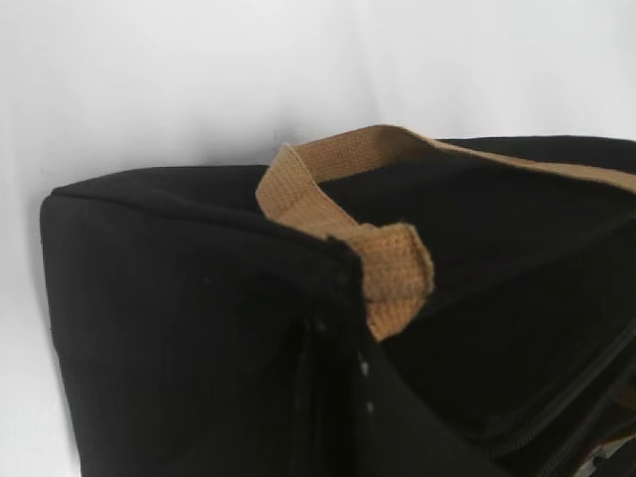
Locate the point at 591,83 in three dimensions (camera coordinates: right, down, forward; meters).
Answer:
(0.223, -0.116, 0.404)

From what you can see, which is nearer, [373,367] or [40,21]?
[373,367]

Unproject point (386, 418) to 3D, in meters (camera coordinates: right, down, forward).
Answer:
(0.010, 0.030, 0.076)

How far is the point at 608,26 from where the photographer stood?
0.421 metres

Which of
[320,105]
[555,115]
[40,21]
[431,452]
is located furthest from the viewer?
[555,115]

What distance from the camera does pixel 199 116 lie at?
8.55 inches

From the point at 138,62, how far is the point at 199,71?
1.01 inches

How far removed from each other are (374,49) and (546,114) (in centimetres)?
16.6

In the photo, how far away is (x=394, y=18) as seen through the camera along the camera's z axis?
0.934ft

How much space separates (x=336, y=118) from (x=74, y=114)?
0.410 ft

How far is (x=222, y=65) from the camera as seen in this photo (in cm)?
22.4

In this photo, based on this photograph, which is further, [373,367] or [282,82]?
[282,82]

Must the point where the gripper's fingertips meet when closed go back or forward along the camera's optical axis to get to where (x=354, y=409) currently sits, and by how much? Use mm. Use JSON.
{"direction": "back", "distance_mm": 42}

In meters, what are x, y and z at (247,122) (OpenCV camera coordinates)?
(-0.034, -0.048, 0.229)

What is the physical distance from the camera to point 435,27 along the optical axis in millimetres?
303

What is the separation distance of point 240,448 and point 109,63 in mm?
179

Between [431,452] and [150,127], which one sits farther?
[150,127]

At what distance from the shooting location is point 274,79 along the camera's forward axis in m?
0.239

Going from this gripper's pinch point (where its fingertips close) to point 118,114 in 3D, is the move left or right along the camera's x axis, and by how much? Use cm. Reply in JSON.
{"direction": "left", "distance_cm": 8.4}

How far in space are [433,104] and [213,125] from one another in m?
0.146

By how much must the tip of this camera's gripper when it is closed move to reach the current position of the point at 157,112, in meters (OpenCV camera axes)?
(-0.071, -0.080, 0.088)

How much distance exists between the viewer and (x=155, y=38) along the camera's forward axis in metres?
0.208

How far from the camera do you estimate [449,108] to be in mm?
309

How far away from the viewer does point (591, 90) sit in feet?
1.326

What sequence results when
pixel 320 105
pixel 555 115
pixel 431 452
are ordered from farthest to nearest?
pixel 555 115 → pixel 320 105 → pixel 431 452

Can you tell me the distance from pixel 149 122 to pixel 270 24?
0.080m

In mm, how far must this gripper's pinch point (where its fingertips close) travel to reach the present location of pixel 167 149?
128
